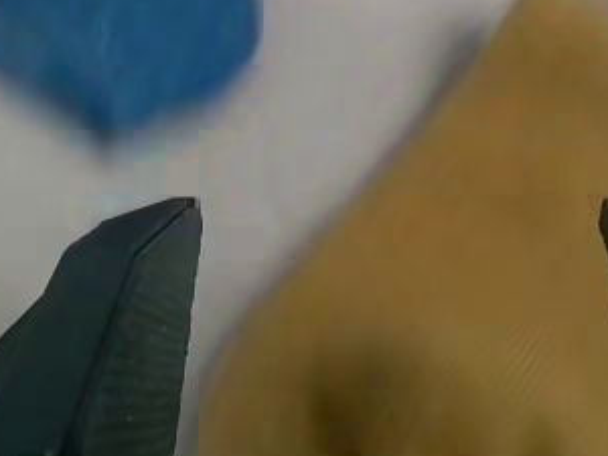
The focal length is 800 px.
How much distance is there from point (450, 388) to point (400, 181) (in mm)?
46

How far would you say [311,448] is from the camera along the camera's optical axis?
121mm

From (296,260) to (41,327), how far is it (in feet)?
0.247

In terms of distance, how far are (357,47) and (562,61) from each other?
1.88 inches

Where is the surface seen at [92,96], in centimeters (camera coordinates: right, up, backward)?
(-4.0, 2.5, -15.2)

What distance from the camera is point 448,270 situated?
145 millimetres

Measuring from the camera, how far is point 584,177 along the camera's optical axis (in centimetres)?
16.5

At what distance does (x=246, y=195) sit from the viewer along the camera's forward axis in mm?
149

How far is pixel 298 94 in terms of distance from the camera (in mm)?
164

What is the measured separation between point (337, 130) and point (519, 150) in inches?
1.52

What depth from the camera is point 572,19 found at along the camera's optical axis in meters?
0.184

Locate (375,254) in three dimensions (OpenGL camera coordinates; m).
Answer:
(0.013, -0.005, -0.145)

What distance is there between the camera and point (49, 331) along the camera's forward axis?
71mm

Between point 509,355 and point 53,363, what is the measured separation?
8.5 cm

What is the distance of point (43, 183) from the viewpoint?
0.143 meters

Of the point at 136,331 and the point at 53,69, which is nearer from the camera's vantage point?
the point at 136,331

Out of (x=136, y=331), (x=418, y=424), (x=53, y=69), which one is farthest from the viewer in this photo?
(x=53, y=69)

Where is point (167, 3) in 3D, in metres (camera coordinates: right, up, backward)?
(-0.028, 0.047, -0.164)

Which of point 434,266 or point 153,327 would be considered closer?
point 153,327

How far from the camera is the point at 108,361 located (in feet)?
0.224

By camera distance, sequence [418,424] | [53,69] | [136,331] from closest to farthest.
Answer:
1. [136,331]
2. [418,424]
3. [53,69]

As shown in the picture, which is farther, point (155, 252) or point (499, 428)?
point (499, 428)

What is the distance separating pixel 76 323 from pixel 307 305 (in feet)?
0.225
